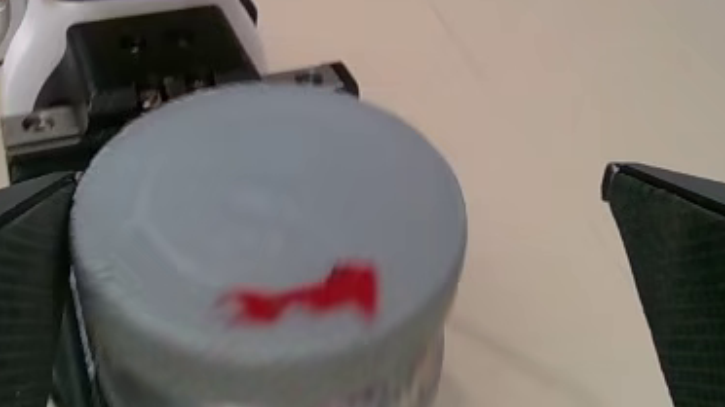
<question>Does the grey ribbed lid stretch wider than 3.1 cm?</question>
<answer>Yes</answer>
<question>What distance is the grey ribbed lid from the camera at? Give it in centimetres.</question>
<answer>Approx. 9.4 cm</answer>
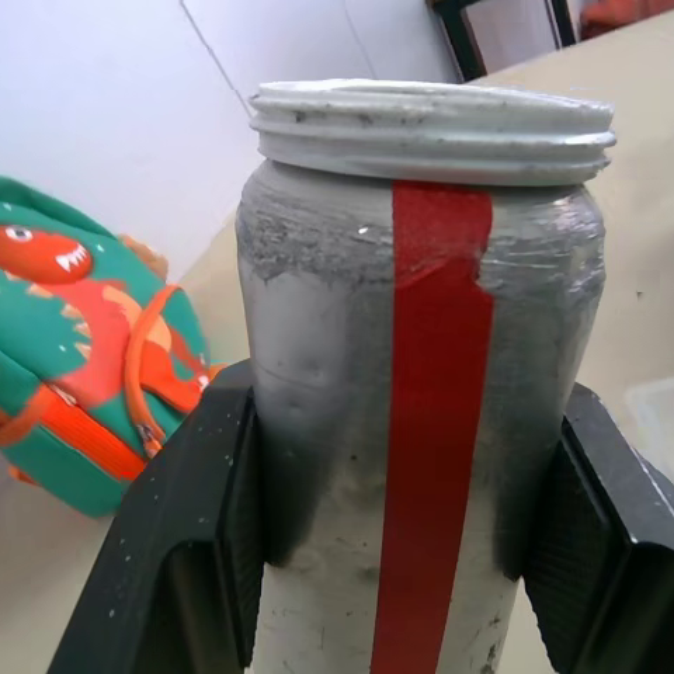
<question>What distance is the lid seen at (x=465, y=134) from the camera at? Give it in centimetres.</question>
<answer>Approx. 5.5 cm</answer>
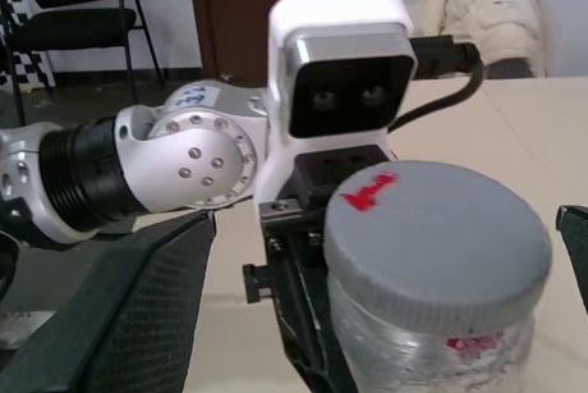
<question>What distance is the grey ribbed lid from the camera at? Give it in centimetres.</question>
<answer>Approx. 10.0 cm</answer>
